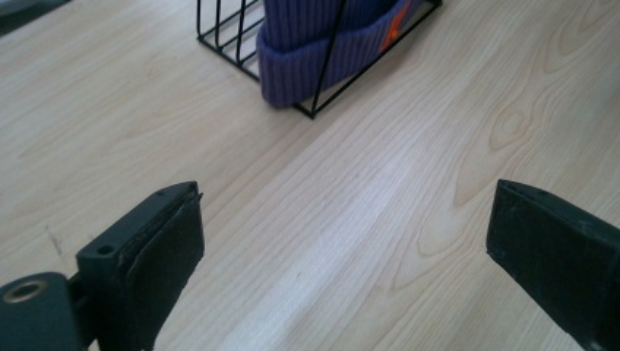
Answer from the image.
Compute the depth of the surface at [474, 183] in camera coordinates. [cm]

About 21.7 cm.

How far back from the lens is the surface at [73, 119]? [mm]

About 278 mm.

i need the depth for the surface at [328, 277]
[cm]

About 19.4 cm.

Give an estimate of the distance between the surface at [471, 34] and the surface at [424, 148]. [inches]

About 5.5 in.

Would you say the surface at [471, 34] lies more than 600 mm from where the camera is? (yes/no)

No.

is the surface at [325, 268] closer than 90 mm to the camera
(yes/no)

No.

